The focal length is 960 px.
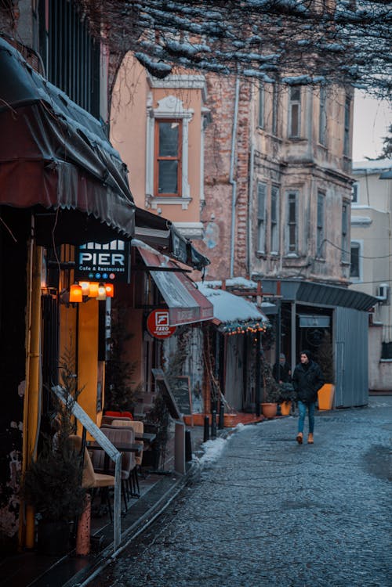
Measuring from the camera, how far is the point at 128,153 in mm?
22656

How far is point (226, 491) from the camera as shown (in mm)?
13305

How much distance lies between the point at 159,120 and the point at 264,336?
31.4 ft

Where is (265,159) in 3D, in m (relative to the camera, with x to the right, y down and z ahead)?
(2.36, -4.57, 32.56)

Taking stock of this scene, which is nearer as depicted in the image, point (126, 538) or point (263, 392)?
point (126, 538)

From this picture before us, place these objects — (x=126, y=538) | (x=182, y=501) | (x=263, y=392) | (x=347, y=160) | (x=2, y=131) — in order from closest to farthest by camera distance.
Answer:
(x=2, y=131)
(x=126, y=538)
(x=182, y=501)
(x=263, y=392)
(x=347, y=160)

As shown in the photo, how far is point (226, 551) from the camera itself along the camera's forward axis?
930cm

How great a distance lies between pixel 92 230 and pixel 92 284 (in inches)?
116

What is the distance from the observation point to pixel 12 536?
9.02 metres

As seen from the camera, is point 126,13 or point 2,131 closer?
point 2,131

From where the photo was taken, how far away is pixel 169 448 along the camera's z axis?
18.2 meters

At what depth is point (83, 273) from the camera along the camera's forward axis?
12.6m

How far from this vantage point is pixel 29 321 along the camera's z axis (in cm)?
913

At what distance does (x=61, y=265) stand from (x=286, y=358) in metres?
23.2

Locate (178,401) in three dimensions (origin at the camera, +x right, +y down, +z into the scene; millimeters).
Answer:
(-339, 2069, 18391)

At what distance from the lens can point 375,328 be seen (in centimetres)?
4597

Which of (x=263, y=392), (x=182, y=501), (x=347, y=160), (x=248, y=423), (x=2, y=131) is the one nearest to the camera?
(x=2, y=131)

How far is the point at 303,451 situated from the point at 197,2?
35.9 feet

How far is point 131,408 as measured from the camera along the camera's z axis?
53.2 feet

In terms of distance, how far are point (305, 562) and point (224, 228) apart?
22.9m

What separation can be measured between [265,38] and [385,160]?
45898mm

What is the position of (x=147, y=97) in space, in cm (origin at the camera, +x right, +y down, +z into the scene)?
(-118, -473, 2308)

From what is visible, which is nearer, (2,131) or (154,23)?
(2,131)
